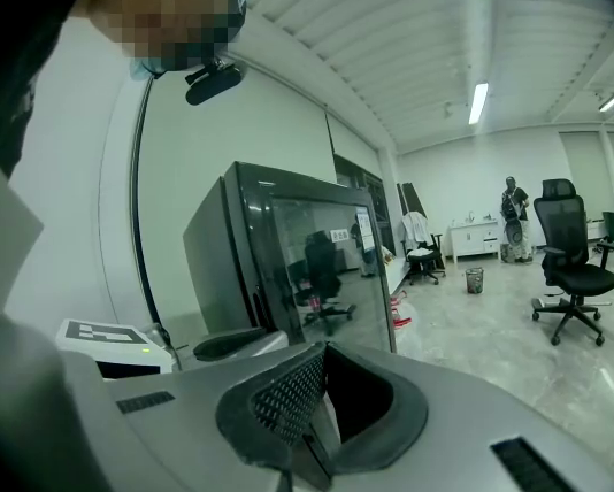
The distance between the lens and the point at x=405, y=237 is 9.0 feet.
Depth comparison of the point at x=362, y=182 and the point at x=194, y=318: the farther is the point at x=362, y=182.
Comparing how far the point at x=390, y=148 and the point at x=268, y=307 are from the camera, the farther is the point at x=390, y=148.
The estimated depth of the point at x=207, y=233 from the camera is 0.9 feet.
